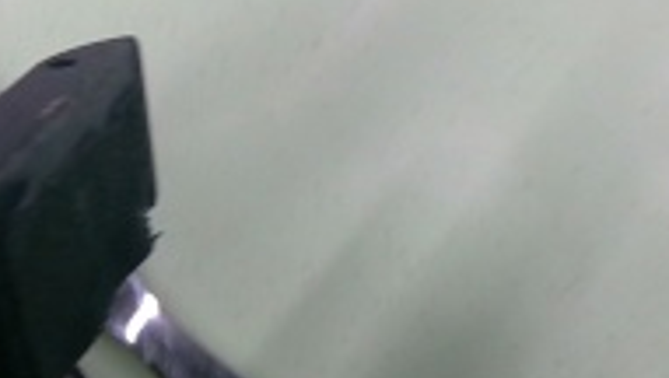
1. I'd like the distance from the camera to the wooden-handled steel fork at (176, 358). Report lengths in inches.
5.2 in
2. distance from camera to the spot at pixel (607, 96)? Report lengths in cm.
15.4 cm
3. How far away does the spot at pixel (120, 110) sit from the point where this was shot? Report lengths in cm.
9.3 cm
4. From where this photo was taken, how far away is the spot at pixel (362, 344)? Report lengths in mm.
135 mm
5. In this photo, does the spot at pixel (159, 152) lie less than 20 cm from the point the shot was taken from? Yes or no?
yes
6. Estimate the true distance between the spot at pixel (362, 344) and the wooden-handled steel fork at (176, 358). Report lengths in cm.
3.1 cm
